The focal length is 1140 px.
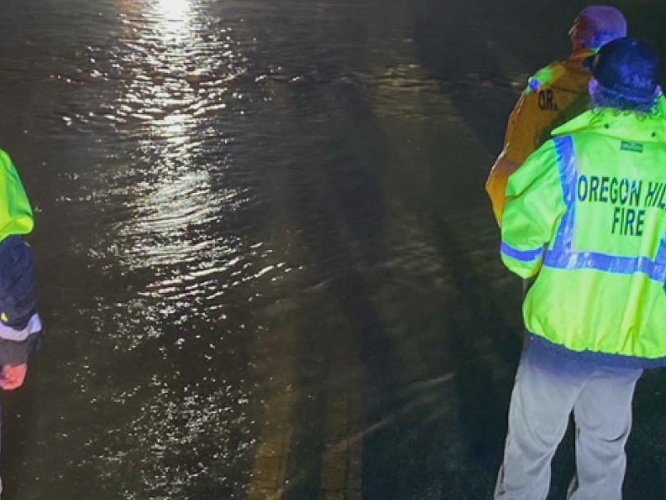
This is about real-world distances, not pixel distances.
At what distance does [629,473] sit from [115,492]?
2.02 metres

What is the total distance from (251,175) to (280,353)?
3.73 meters

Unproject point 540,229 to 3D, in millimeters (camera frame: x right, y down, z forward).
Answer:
(600, -60, 3320)

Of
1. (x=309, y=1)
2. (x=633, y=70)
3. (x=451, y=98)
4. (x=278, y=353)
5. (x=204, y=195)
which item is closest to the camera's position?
(x=633, y=70)

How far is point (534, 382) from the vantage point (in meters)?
3.54

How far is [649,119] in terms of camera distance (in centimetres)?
328

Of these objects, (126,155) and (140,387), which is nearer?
(140,387)

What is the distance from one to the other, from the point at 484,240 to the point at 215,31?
461 inches

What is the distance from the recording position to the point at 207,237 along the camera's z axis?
25.3 ft

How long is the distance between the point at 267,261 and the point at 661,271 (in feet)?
13.7

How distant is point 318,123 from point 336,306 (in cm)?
525

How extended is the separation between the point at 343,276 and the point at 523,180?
3737 millimetres

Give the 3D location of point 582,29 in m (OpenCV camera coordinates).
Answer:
(1.04, -0.93, 4.76)

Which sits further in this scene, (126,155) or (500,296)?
(126,155)

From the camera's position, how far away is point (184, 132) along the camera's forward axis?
10.9 metres

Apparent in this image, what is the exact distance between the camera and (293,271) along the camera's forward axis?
7.10 metres

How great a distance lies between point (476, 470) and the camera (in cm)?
464

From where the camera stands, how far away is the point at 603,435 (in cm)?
354

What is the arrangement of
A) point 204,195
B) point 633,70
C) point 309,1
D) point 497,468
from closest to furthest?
point 633,70 < point 497,468 < point 204,195 < point 309,1

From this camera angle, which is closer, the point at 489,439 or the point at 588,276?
the point at 588,276

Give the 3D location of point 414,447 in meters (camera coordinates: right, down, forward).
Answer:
(0.34, 0.82, 4.84)

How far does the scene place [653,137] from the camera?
3267mm

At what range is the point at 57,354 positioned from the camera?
5.72 meters
